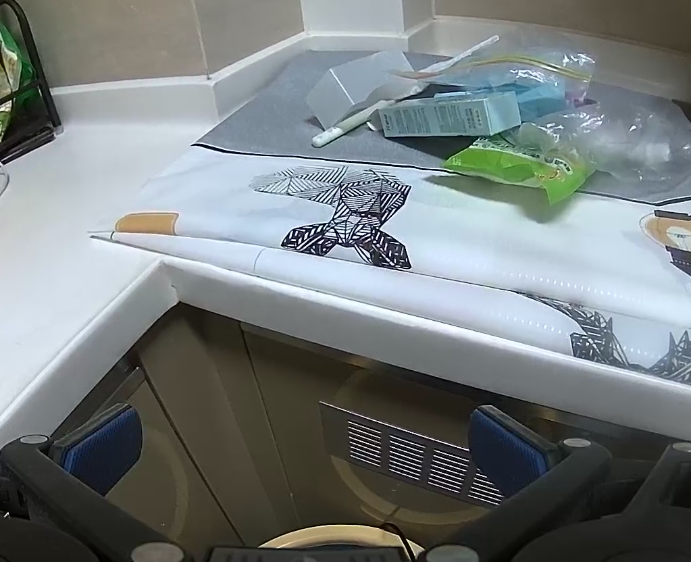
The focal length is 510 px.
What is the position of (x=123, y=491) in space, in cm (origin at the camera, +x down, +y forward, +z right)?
(17.2, 35.8, -17.9)

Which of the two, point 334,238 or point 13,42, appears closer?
point 334,238

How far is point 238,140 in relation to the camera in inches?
18.70

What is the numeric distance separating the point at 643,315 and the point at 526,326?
70mm

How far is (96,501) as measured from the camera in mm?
70

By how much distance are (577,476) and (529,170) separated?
0.900ft

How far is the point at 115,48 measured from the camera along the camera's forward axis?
1.751 ft

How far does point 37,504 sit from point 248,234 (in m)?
0.27

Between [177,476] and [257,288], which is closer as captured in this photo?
[257,288]

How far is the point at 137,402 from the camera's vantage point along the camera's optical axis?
0.36 meters

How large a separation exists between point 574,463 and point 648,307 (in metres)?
0.20

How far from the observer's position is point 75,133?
61.6 cm

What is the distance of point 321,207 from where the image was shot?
346 millimetres

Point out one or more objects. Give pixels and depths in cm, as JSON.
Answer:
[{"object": "white box", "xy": [354, 85], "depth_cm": 44.2}, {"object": "grey mat", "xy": [266, 122], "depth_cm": 50.4}, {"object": "zip bag", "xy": [516, 71], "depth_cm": 38.3}, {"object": "green snack wrapper", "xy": [516, 166], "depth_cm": 32.5}, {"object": "white stick", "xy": [331, 135], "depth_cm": 46.6}, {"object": "pale blue carton", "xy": [448, 115], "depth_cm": 38.6}]

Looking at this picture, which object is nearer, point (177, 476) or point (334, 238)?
point (334, 238)

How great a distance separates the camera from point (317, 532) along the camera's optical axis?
504 mm

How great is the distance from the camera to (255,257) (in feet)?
1.05

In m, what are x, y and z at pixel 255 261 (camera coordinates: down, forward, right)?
(-0.012, 0.318, -0.057)
